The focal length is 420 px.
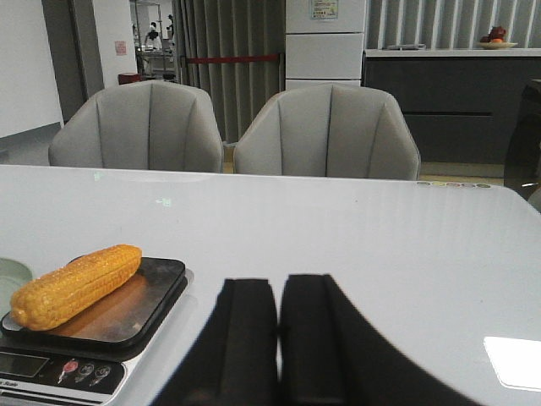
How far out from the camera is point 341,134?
1.168 m

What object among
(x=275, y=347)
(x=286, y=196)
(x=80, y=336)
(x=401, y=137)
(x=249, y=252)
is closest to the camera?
(x=275, y=347)

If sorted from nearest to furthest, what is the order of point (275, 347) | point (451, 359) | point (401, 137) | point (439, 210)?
point (275, 347) < point (451, 359) < point (439, 210) < point (401, 137)

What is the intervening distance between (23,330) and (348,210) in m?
0.512

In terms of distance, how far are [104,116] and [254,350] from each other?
127.6 cm

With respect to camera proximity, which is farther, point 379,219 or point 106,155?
point 106,155

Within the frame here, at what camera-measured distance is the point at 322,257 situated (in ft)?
1.866

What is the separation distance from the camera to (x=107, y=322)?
378 millimetres

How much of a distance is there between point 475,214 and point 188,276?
498 millimetres

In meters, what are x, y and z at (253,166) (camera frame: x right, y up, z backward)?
(-0.041, 0.074, -1.147)

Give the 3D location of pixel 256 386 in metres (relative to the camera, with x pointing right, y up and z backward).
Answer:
(-0.002, -0.034, -0.075)

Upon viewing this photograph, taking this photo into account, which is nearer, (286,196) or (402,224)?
(402,224)

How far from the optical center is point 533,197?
76.4cm

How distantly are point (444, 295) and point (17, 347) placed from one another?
1.440 feet

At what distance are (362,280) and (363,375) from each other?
45.6 centimetres

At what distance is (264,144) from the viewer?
1162 mm

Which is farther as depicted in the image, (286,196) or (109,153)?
(109,153)

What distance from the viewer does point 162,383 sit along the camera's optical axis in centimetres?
36.1

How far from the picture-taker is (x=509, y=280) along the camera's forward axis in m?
0.513

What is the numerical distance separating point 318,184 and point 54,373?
0.607m

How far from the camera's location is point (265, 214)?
27.97 inches

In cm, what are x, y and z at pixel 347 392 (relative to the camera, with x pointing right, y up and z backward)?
(1.4, -3.6, -7.5)

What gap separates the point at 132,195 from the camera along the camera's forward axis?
80.8 cm
